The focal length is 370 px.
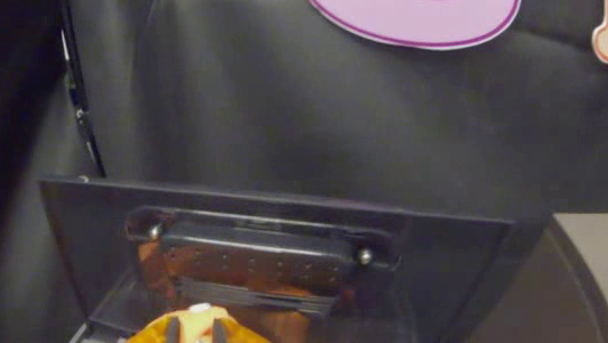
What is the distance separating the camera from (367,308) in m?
0.269

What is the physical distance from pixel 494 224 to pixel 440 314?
0.344 ft

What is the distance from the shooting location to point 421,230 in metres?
0.227

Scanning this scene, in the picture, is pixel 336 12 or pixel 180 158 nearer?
pixel 336 12

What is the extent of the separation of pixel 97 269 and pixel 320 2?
38.2 cm

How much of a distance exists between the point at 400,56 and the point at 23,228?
1.580 feet

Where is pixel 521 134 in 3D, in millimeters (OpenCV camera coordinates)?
(287, -51, 423)

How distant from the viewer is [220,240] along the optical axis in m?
0.229

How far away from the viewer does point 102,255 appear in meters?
0.264

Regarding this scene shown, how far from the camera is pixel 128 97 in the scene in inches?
14.51

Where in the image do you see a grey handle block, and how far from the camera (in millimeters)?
(249, 256), 233 millimeters

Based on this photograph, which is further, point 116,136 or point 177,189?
point 116,136

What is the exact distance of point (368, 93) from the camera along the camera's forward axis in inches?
16.77

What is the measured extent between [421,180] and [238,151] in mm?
240

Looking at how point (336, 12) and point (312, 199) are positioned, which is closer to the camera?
point (312, 199)

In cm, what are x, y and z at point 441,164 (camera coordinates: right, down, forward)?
(17.8, -1.0, 45.8)

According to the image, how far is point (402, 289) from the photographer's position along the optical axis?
256 millimetres

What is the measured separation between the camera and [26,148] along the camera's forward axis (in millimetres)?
317
